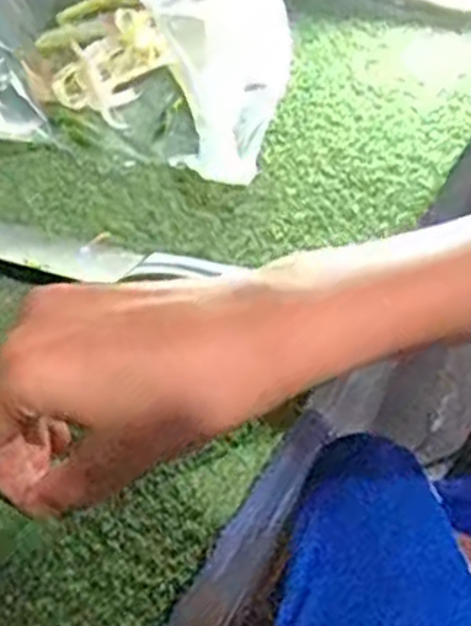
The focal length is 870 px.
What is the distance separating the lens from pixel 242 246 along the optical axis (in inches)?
17.97

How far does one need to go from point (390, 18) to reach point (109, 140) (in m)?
0.22

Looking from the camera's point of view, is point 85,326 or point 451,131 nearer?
point 85,326

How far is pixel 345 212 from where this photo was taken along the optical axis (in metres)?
0.47

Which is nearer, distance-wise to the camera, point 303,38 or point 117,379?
point 117,379

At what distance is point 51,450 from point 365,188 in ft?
0.76

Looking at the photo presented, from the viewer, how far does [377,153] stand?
500mm

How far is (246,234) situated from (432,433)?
37.55 inches

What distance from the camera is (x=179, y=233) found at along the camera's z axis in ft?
1.49

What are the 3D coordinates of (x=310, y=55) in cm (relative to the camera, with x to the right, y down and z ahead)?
(4.7, -16.3, 54.7)

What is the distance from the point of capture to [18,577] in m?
0.34

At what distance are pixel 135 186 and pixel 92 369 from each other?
0.20 metres

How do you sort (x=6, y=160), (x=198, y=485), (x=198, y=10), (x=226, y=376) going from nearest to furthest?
(x=226, y=376), (x=198, y=485), (x=198, y=10), (x=6, y=160)

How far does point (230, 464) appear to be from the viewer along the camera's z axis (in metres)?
0.38

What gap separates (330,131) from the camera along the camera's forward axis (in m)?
0.51

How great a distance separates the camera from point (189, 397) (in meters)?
0.29

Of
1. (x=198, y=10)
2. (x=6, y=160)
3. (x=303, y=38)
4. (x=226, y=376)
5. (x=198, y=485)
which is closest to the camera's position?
(x=226, y=376)

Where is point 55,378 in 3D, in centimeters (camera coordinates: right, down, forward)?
(-6.1, 2.2, 29.8)

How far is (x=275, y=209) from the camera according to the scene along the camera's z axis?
18.50 inches

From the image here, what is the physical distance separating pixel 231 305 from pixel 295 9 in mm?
344

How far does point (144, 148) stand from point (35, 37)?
0.370ft

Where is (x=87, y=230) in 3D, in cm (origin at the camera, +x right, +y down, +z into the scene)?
(-7.7, -4.3, 45.5)

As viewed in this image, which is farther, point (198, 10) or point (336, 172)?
point (336, 172)
